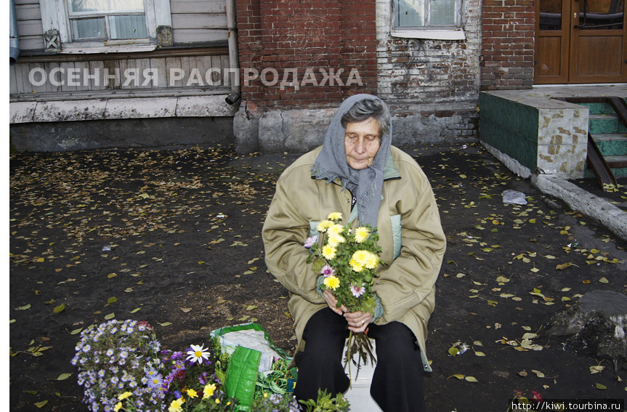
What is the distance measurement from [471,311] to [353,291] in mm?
1951

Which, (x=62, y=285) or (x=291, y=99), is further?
(x=291, y=99)

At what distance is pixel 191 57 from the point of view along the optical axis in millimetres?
10156

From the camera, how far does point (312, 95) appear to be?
8648 mm

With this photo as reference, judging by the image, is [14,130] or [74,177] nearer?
[74,177]

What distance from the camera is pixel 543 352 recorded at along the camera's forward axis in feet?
11.3

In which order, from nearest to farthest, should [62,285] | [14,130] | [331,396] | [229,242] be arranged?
[331,396] → [62,285] → [229,242] → [14,130]

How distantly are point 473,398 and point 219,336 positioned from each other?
1441 mm

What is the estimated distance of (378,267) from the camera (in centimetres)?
277

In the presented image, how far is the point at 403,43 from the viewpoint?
8.75 metres

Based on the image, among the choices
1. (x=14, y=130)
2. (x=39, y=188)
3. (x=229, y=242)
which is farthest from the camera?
(x=14, y=130)

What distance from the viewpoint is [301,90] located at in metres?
8.62

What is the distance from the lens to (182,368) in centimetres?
263

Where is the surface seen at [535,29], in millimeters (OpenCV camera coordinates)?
(3623, -2886, 9047)

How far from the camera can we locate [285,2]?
820cm

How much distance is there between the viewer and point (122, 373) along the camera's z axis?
8.07 feet

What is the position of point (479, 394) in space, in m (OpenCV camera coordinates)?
(0.93, 1.05, 3.08)

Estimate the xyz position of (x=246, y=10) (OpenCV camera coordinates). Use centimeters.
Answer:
(-103, -301, 852)

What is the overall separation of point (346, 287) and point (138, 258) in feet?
11.1

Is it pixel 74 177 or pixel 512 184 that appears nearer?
pixel 512 184

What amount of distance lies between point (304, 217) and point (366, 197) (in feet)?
1.11

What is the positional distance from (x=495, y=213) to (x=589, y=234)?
105 cm

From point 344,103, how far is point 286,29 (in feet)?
19.6
